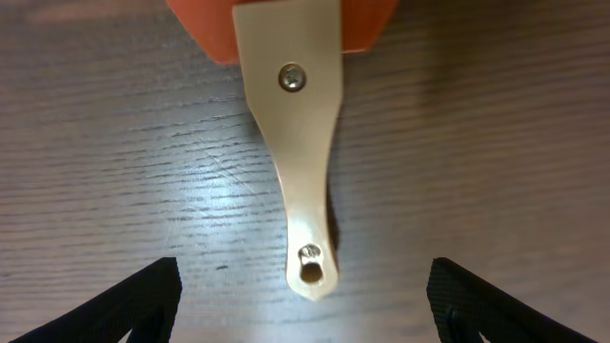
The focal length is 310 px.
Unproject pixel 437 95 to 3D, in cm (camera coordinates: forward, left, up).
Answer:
(12.2, -5.4, 3.0)

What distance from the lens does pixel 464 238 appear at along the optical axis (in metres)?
0.152

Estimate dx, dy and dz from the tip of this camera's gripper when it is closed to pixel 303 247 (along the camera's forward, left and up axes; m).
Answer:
(0.043, -0.001, 0.001)

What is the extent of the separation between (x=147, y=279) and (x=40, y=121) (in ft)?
0.329

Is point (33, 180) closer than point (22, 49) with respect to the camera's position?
No

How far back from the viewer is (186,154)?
0.445ft

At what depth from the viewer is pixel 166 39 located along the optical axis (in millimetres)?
116

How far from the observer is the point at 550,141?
0.129 m

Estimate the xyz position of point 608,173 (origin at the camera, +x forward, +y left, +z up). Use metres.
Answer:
(0.135, -0.135, -0.002)

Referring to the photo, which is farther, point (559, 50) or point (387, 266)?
point (387, 266)

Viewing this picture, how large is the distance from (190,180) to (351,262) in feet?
0.294

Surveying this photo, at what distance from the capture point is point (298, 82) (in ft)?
0.348

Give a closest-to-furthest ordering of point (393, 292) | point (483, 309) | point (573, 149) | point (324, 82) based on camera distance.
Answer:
point (483, 309)
point (324, 82)
point (573, 149)
point (393, 292)

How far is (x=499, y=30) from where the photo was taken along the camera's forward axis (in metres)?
0.112

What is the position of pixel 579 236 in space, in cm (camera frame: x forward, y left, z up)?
(15.0, -13.6, -3.3)

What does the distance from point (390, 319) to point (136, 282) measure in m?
0.148

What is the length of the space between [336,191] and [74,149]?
11.8 centimetres

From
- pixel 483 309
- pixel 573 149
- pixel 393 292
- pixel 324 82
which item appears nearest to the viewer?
pixel 483 309

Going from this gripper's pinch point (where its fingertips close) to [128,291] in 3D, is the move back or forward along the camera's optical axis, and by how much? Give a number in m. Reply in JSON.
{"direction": "back", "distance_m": 0.021}

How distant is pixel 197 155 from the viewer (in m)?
0.136

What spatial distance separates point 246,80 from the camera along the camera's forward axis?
105 millimetres

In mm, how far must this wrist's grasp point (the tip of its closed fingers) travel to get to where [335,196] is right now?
55

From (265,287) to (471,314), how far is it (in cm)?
11.6

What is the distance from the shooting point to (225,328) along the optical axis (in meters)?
0.183

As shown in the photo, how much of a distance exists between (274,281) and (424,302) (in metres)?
0.085

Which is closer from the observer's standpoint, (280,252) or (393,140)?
(393,140)

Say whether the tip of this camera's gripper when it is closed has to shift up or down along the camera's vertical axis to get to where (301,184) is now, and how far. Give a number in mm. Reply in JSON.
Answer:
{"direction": "up", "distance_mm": 29}
